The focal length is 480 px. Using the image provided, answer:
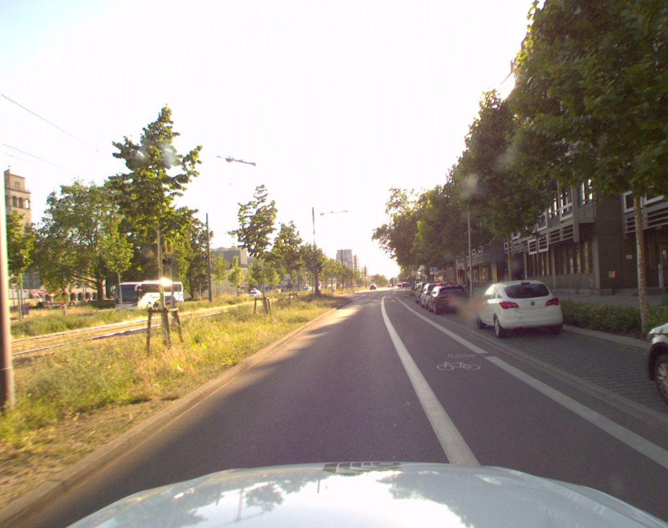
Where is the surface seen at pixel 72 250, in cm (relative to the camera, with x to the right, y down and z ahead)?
(-4151, -191, 7807)

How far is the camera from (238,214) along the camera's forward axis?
2283 centimetres

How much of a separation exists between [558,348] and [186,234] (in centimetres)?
896

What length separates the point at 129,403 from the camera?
6.36 m

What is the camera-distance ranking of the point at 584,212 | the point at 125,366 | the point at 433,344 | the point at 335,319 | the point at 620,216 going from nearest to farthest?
the point at 125,366 < the point at 433,344 < the point at 335,319 < the point at 620,216 < the point at 584,212

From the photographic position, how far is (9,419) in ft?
18.2

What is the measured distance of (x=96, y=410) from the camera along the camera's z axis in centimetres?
609

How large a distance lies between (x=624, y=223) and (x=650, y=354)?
2382 centimetres

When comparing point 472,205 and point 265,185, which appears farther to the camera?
point 265,185

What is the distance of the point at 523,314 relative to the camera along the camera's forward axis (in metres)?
12.0

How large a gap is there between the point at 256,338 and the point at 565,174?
29.2 ft

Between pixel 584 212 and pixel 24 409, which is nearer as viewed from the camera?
pixel 24 409

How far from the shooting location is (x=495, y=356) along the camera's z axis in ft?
32.5

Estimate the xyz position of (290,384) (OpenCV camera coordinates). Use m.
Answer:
(-0.68, 1.92, 7.60)

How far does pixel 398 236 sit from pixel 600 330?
206 feet

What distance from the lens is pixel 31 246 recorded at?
23.7 meters

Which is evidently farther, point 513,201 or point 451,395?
point 513,201

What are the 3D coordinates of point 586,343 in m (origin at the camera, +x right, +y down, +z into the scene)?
(5.73, 1.79, 10.44)

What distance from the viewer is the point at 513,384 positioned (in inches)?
279

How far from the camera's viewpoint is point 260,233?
21.6 m

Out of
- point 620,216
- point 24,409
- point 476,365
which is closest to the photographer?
point 24,409

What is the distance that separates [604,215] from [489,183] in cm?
1045

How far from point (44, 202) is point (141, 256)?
22.0 metres
